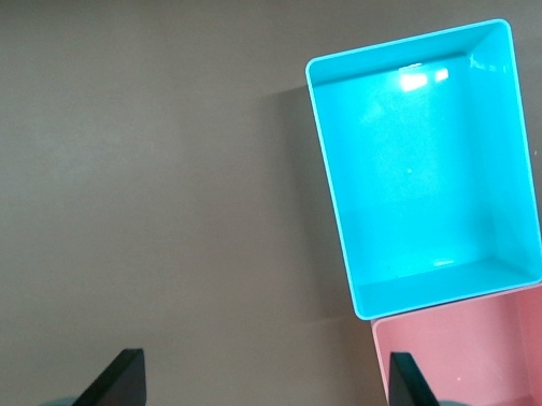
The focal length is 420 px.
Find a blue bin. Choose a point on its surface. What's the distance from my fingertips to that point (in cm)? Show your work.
Where the fingertips would meet: at (270, 361), depth: about 16.4 cm
Blue bin: at (418, 114), depth: about 58.4 cm
Forward = object depth - fingertip depth = 58.4 - 16.4 = 42.0 cm
Right of the fingertips: about 18.0 cm
Down from the fingertips: about -19.5 cm
Distance = sqrt(forward^2 + right^2 + down^2) = sqrt(42.0^2 + 18.0^2 + (-19.5)^2) = 49.7 cm
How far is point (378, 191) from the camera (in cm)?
59.7
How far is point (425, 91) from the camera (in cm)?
58.1
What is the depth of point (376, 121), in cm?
58.5
